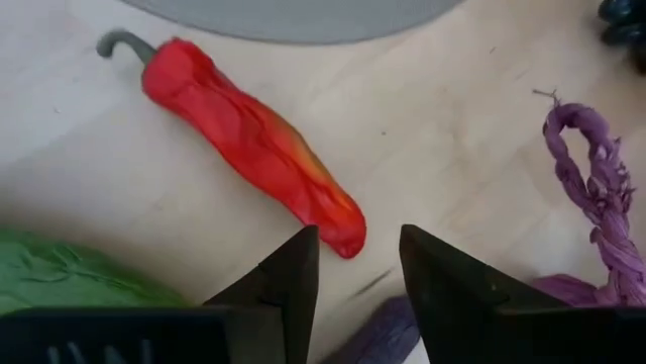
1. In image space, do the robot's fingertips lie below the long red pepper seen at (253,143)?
yes
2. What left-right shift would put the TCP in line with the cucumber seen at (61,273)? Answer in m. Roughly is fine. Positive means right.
-0.11
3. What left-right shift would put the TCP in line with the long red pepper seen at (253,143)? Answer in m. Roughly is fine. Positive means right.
-0.04
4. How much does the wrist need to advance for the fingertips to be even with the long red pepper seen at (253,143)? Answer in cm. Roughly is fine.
4
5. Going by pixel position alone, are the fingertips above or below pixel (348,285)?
above
